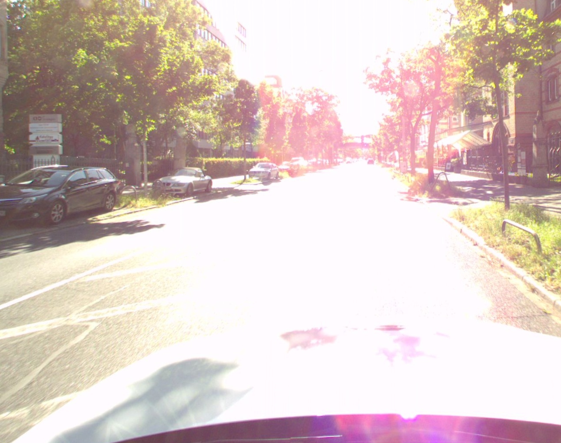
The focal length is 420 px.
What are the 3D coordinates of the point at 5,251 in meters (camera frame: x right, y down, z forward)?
(-4.92, 0.43, 9.27)

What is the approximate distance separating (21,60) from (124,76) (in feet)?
56.1

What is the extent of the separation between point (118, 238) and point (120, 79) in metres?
9.75

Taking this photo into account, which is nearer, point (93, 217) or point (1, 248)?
point (1, 248)

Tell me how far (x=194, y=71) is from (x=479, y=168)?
17828 mm

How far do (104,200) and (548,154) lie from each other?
16100 millimetres

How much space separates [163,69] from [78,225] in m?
8.03

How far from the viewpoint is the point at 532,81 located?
26.9m

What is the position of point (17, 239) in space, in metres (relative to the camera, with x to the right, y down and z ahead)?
(-5.49, 0.26, 10.69)

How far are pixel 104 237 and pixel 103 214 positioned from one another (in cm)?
497

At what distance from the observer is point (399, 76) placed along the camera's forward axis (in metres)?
24.9

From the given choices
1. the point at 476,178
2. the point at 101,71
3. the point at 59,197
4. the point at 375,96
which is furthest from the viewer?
the point at 375,96

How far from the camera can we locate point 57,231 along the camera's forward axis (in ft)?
38.5

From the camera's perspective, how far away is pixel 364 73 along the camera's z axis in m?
26.3

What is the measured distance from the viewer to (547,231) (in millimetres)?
6138

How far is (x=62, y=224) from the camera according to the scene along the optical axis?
12.8m

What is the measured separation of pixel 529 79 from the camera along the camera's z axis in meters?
26.9

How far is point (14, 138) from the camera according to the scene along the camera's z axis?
40.8 metres

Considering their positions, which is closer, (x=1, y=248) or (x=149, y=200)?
(x=1, y=248)

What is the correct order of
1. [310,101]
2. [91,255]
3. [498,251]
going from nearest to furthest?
[498,251] < [91,255] < [310,101]

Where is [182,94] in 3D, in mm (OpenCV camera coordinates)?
(-3772, -5167, 17622)

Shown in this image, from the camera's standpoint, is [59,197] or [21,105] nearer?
[59,197]

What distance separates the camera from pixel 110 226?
12.1 meters
